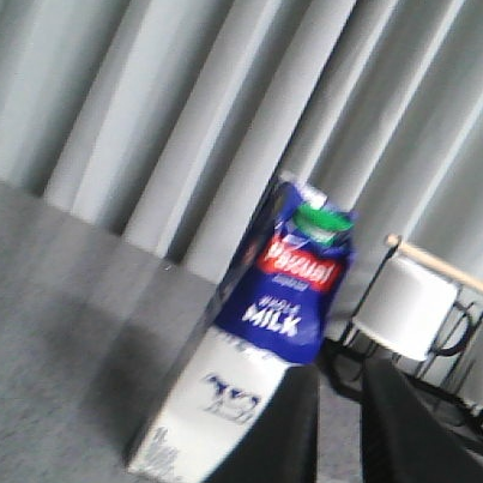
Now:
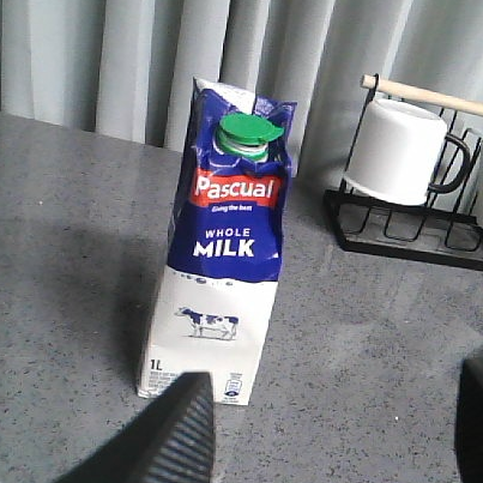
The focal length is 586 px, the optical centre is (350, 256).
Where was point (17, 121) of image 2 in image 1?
[53, 210]
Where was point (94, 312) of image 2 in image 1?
[96, 381]
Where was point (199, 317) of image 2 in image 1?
[224, 388]
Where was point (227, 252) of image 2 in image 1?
[272, 325]
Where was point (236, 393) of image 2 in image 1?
out of view
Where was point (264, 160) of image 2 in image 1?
[329, 246]
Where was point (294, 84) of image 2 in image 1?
hidden
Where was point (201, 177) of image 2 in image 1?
[275, 246]
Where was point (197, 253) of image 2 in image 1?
[245, 318]
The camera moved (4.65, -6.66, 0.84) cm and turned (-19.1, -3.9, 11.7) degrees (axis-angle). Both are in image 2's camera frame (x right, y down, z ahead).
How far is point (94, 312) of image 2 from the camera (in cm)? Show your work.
Same point in image 1: (96, 381)
Lens distortion: small
Corrected for the turn = (96, 381) rotated by (19.1, 3.9, -11.7) degrees = (158, 227)
Parallax in y = 227 - 312 = -85 px
Pixels from centre = 227 - 256 = -29 px
Depth = (focal length * move down - pixels from centre * move ahead) / parallax = (586 * (-6.66) - (-29) * 0.84) / (-85) = (-3902.76 - (-24.36)) / (-85) = -3878.4 / (-85) = 45.6 cm
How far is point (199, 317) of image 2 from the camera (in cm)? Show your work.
Same point in image 1: (224, 388)
Lens distortion: small
Corrected for the turn = (224, 388) rotated by (19.1, 3.9, -11.7) degrees = (276, 209)
Parallax in y = 209 - 317 = -108 px
Pixels from centre = 209 - 256 = -47 px
Depth = (focal length * move down - pixels from centre * move ahead) / parallax = (586 * (-6.66) - (-47) * 0.84) / (-108) = (-3902.76 - (-39.48)) / (-108) = -3863.28 / (-108) = 35.8 cm
